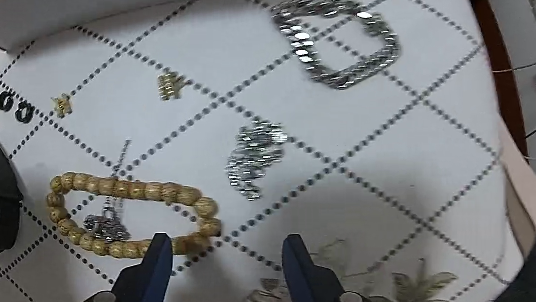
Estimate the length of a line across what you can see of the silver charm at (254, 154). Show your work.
Real size ≈ 3.5 cm
Edge pixels: (237, 190), (271, 122)
Size in the image = √((271 − 237)² + (190 − 122)²) = 76 px
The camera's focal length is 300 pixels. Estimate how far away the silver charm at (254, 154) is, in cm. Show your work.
Distance = focal length × real size ÷ size in the image = 300 × 3.5 ÷ 76 = 13.8 cm
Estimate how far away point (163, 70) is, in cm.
14.5
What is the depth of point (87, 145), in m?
0.148
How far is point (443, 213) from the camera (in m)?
0.127
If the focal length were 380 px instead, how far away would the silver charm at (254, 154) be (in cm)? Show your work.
Distance = focal length × real size ÷ size in the image = 380 × 3.5 ÷ 76 = 17.5 cm
